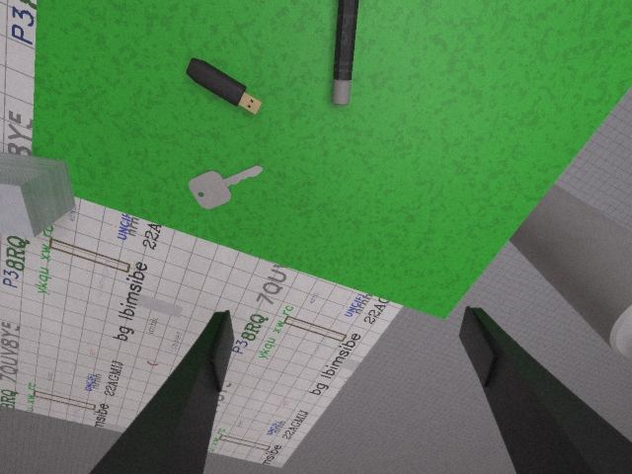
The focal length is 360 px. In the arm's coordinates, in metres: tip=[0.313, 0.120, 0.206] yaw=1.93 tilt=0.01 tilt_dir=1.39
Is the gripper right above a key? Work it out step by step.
Key: at (218, 186)
Going straight down, the gripper lands at: (327, 172)
Offset right in the picture ≈ -0.075 m
Offset up in the picture ≈ -0.007 m
Picture right, in the arm's axes = (cos(yaw), sin(yaw)) = (cos(1.93), sin(1.93)) = (-0.352, 0.936)
Picture up, in the arm's axes = (-sin(yaw), cos(yaw)) = (-0.936, -0.352)
Move = offset right × picture right + offset up × picture up = -0.075 × (-0.352, 0.936) + (-0.007) × (-0.936, -0.352) = (0.033, -0.068) m
Target = tip + move = (0.313, 0.120) + (0.033, -0.068) = (0.346, 0.052) m
Length of the move = √(0.033² + (-0.068)²) = 0.076 m
Lined up (within 0.02 m)? 0.076 ≥ 0.02, so no
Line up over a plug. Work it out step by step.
Plug: at (222, 85)
Going straight down, the gripper lands at: (327, 172)
Offset right in the picture ≈ -0.061 m
Offset up in the picture ≈ 0.058 m
Picture right, in the arm's axes = (cos(yaw), sin(yaw)) = (cos(1.93), sin(1.93)) = (-0.352, 0.936)
Picture up, in the arm's axes = (-sin(yaw), cos(yaw)) = (-0.936, -0.352)
Move = offset right × picture right + offset up × picture up = -0.061 × (-0.352, 0.936) + 0.058 × (-0.936, -0.352) = (-0.033, -0.078) m
Target = tip + move = (0.313, 0.120) + (-0.033, -0.078) = (0.280, 0.042) m
Length of the move = √((-0.033)² + (-0.078)²) = 0.085 m
Lined up before the move (within 0.02 m)? 0.085 ≥ 0.02, so no
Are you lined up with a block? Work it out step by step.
Block: at (33, 194)
Going straight down, the gripper lands at: (327, 172)
Offset right in the picture ≈ -0.176 m
Offset up in the picture ≈ 0.004 m
Picture right, in the arm's axes = (cos(yaw), sin(yaw)) = (cos(1.93), sin(1.93)) = (-0.352, 0.936)
Picture up, in the arm's axes = (-sin(yaw), cos(yaw)) = (-0.936, -0.352)
Move = offset right × picture right + offset up × picture up = -0.176 × (-0.352, 0.936) + 0.004 × (-0.936, -0.352) = (0.058, -0.166) m
Target = tip + move = (0.313, 0.120) + (0.058, -0.166) = (0.371, -0.046) m
Length of the move = √(0.058² + (-0.166)²) = 0.176 m
Lined up (within 0.02 m)? 0.176 ≥ 0.02, so no
